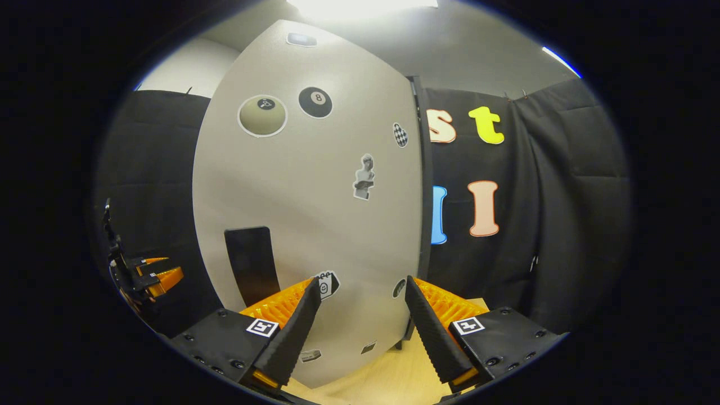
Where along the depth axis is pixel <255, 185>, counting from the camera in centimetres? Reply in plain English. I'd say 12.3 centimeters.
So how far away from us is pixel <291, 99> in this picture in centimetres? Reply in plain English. About 13.5 centimeters.
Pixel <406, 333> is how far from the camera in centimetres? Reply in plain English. Maybe 34.5 centimeters.
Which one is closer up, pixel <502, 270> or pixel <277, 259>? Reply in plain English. pixel <277, 259>
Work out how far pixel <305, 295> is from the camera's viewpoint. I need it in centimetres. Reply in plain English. Maybe 11.3 centimeters.
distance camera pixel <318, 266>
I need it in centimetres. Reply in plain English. 16.6 centimeters or so.
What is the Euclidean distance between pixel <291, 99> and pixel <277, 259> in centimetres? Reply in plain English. It's about 17.0 centimeters.
